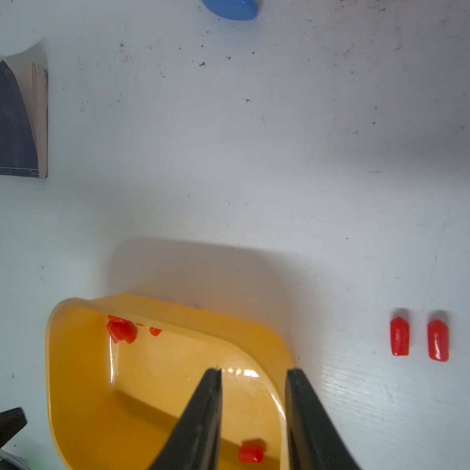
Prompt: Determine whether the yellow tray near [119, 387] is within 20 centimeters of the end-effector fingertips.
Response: nope

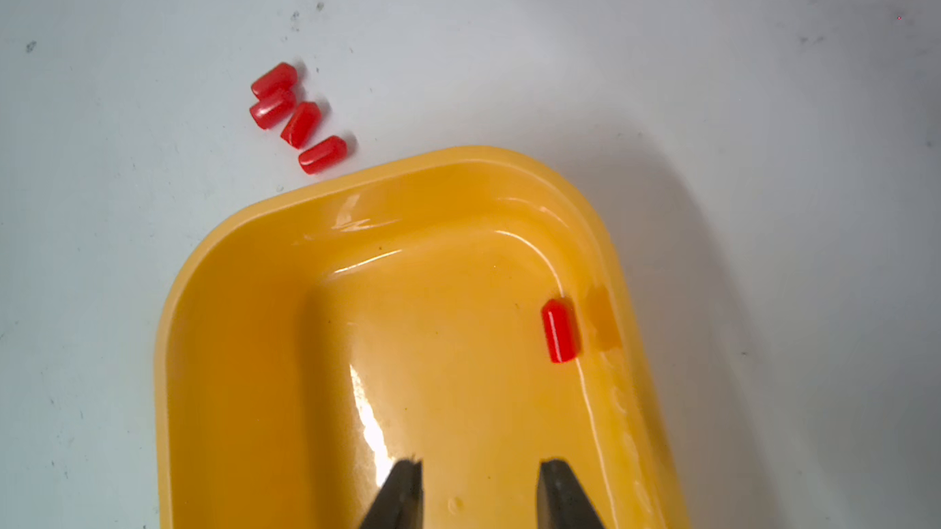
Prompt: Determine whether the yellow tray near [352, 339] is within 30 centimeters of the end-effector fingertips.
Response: yep

